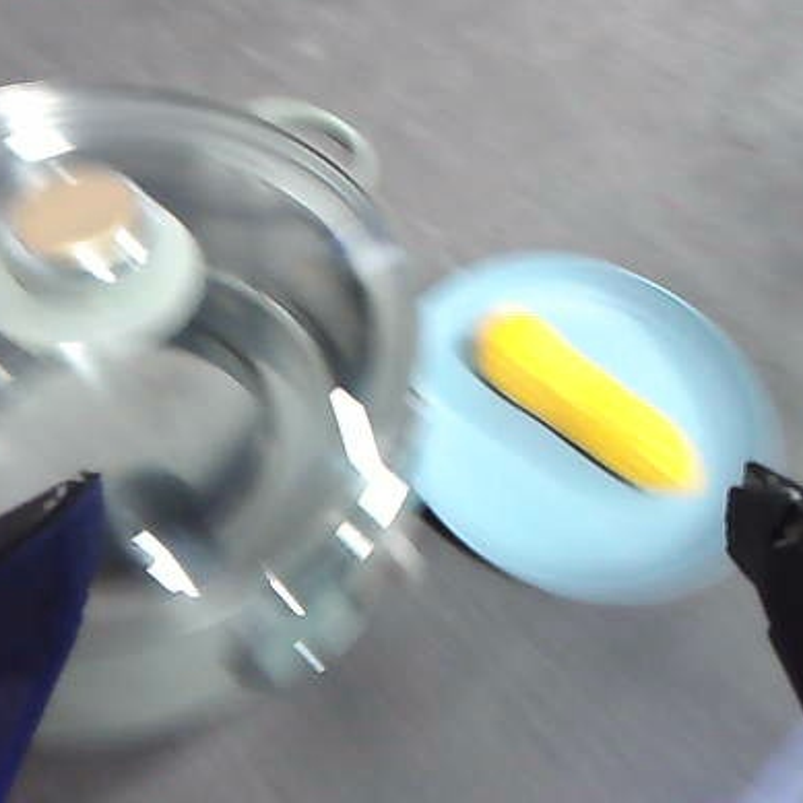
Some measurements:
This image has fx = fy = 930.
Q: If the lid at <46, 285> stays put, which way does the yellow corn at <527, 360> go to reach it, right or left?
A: Left.
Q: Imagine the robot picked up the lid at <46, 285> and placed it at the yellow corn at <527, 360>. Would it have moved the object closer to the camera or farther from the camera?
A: Farther.
